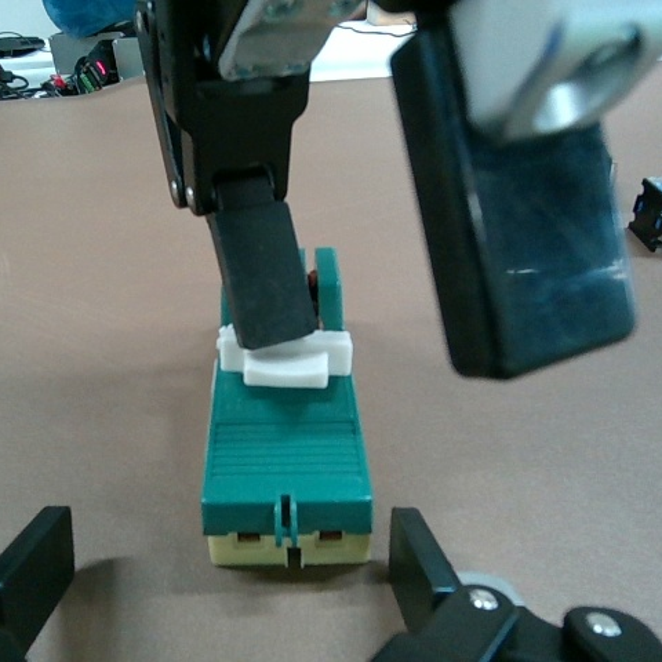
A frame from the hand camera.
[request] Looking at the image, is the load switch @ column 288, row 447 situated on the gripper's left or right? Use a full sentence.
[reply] To grasp the load switch @ column 288, row 447, the jaws have to slide right.
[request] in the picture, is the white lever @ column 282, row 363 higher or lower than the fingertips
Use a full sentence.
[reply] The white lever @ column 282, row 363 is higher in the picture.
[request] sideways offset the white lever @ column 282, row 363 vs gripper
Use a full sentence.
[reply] To be in line with the white lever @ column 282, row 363, the fingertips should slide 0.6 in to the right.
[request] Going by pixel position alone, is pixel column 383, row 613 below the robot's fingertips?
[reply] Yes.
